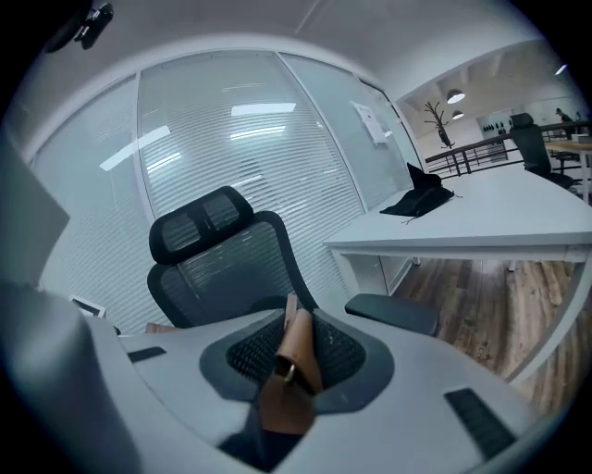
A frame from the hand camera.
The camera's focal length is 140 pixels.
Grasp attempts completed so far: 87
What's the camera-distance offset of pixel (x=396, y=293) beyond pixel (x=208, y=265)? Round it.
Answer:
63 centimeters
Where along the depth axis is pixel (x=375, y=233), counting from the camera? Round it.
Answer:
50 centimeters
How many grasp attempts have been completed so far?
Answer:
87 grasp attempts
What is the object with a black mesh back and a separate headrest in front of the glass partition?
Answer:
It is an office chair.
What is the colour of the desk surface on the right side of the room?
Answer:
White
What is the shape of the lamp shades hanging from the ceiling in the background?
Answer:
The lamp shades are dome-shaped.
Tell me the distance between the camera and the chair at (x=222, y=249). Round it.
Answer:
45 centimeters
